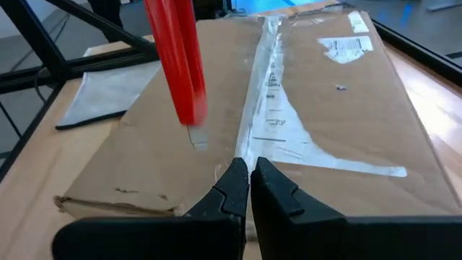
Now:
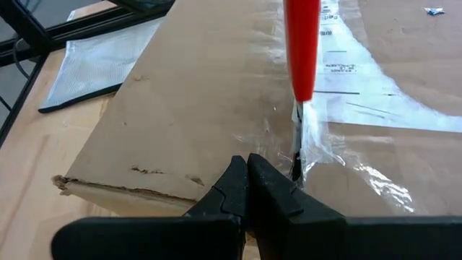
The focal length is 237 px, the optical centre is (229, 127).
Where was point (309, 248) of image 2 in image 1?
on the gripper
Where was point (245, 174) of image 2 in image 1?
on the gripper
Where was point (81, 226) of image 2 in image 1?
on the gripper
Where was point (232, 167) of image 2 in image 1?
on the gripper
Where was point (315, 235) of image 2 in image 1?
on the gripper
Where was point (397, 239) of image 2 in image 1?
on the gripper
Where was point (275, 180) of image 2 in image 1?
on the gripper
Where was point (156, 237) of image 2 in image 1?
on the gripper
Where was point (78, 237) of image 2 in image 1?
on the gripper
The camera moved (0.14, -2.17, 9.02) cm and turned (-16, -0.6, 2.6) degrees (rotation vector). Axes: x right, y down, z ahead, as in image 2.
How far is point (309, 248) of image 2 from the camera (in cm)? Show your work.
In image 1: it moves with the camera, so can't triangulate
Depth ≈ 4.5 cm
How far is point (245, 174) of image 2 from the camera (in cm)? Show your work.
In image 1: it moves with the camera, so can't triangulate
Depth ≈ 8.5 cm
